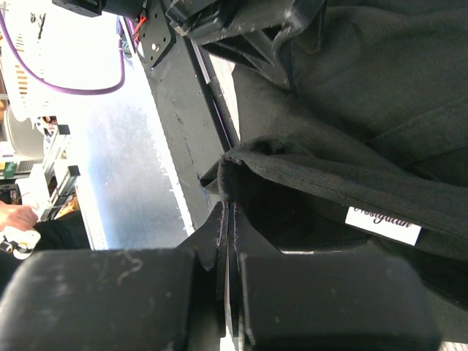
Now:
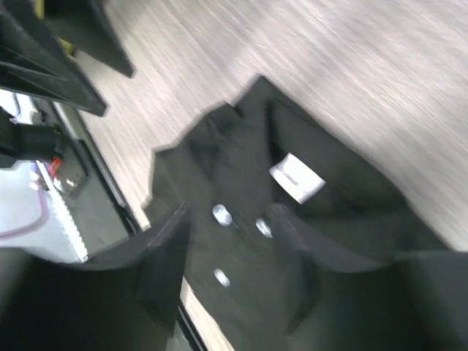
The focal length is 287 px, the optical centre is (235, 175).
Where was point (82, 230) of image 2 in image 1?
[160, 106]
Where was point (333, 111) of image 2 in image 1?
out of view
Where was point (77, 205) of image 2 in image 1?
[156, 73]
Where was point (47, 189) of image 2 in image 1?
[128, 52]
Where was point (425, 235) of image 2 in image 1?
out of view
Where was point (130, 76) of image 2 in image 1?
out of view
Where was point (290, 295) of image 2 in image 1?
on the gripper
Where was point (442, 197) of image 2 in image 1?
out of view
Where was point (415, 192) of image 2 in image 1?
out of view
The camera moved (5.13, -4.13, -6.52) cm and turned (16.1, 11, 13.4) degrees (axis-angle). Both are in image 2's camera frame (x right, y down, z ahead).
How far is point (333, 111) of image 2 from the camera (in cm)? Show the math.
Same point in image 1: out of view, so can't triangulate
Depth ≈ 25.7 cm
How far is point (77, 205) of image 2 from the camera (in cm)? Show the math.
Same point in image 1: (156, 73)
Lens distortion: small
Without the rotation = (156, 73) rotated by (-16.1, -11, -13.4) degrees = (85, 180)
Disparity in y = 180 - 205 = -25 px
Pixels from centre = 180 - 175 = 5 px
Depth = (focal length * move down - pixels from centre * move ahead) / disparity = (287 * (-4.13) - 5 * (-6.52)) / (-25) = (-1185.31 - (-32.6)) / (-25) = -1152.71 / (-25) = 46.1 cm
